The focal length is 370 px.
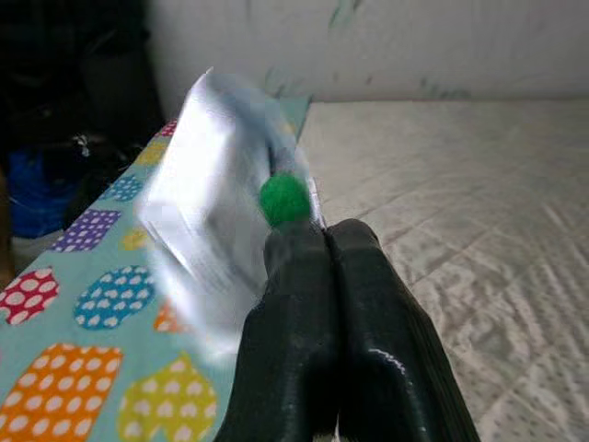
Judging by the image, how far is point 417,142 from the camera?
998 millimetres

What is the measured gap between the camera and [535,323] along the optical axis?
1.728 feet

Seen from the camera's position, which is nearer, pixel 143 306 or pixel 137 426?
pixel 137 426

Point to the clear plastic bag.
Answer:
[216, 216]

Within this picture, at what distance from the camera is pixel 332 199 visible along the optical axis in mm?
809

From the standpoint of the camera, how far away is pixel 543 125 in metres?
1.034

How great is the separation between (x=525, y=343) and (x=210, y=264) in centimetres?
54.9

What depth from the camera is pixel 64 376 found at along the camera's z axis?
0.513m

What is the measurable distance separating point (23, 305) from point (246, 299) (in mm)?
684

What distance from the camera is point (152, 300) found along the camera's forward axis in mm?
610

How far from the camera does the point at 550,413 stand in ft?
1.410

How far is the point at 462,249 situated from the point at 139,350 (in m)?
0.547

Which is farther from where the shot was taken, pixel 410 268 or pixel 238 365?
pixel 410 268

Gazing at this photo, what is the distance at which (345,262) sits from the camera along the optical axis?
0.075 metres

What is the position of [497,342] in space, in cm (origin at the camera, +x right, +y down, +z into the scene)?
(28.0, 16.7, 50.8)

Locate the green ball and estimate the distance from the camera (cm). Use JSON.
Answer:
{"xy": [282, 197], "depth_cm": 11.2}

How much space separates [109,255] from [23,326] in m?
0.172

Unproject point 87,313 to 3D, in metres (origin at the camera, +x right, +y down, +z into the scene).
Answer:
(-0.322, 0.150, 0.598)

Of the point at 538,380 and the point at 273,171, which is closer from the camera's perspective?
the point at 273,171
